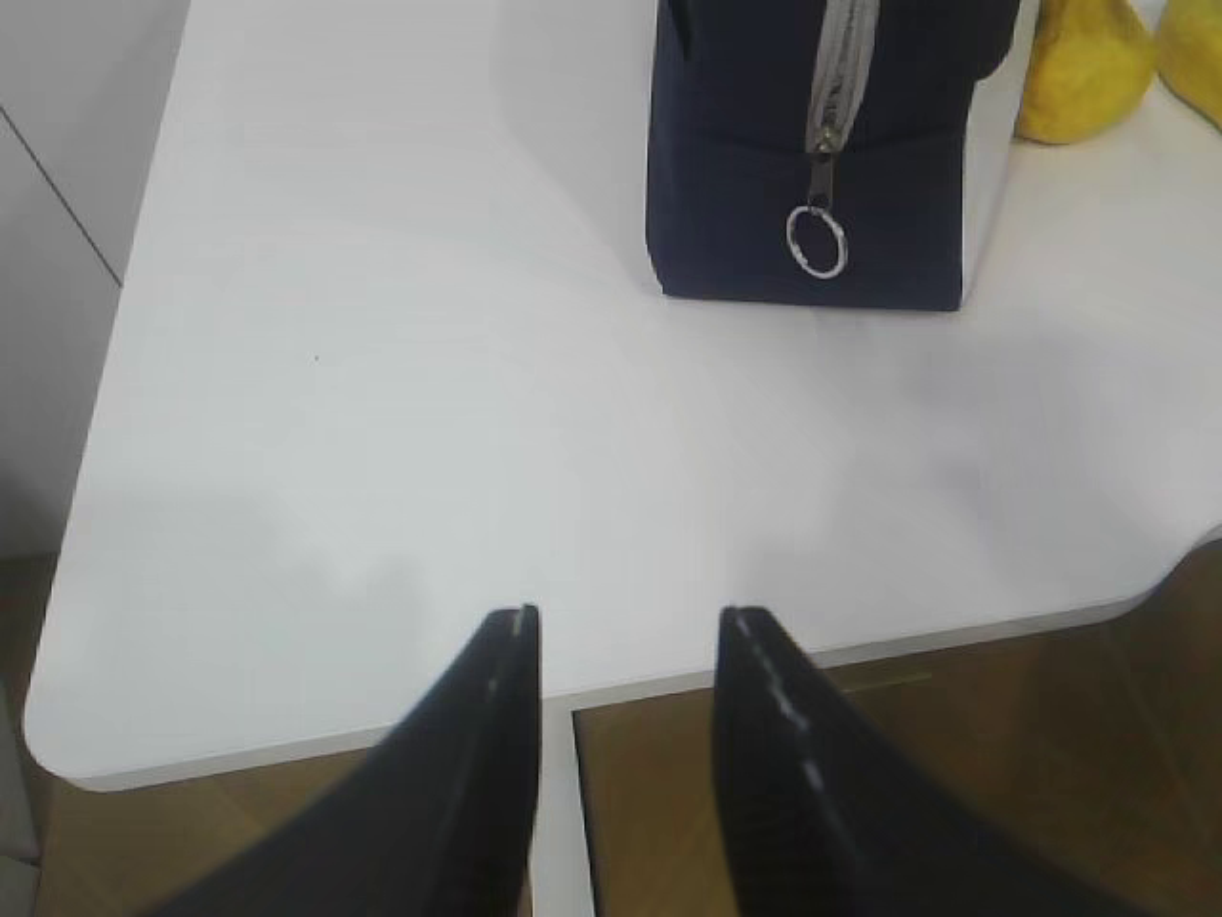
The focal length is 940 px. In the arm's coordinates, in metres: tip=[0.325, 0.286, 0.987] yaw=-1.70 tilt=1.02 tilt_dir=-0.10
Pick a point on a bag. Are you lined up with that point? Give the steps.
Bag: pixel (829, 134)
Spot straight below the gripper: below the image
Offset right in the image ≈ 0.071 m
Offset up in the image ≈ 0.257 m
Image right, in the arm's axes = (cos(yaw), sin(yaw)) = (cos(-1.70), sin(-1.70)) = (-0.129, -0.992)
Image up, in the arm's axes = (-sin(yaw), cos(yaw)) = (0.992, -0.129)
Move = offset right × image right + offset up × image up = 0.071 × (-0.129, -0.992) + 0.257 × (0.992, -0.129) = (0.246, -0.104) m
Target = tip + move = (0.325, 0.286) + (0.246, -0.104) = (0.571, 0.182) m
Distance to move = √(0.246² + (-0.104)²) = 0.267 m
Lined up (within 0.02 m)? 0.267 ≥ 0.02, so no
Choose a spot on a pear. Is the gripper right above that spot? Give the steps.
Pear: pixel (1093, 56)
Spot straight below the gripper: below the image
Offset right in the image ≈ 0.210 m
Offset up in the image ≈ 0.361 m
Image right, in the arm's axes = (cos(yaw), sin(yaw)) = (cos(-1.70), sin(-1.70)) = (-0.129, -0.992)
Image up, in the arm's axes = (-sin(yaw), cos(yaw)) = (0.992, -0.129)
Move = offset right × image right + offset up × image up = 0.210 × (-0.129, -0.992) + 0.361 × (0.992, -0.129) = (0.331, -0.255) m
Target = tip + move = (0.325, 0.286) + (0.331, -0.255) = (0.656, 0.031) m
Distance to move = √(0.331² + (-0.255)²) = 0.418 m
Lined up (within 0.02 m)? 0.418 ≥ 0.02, so no
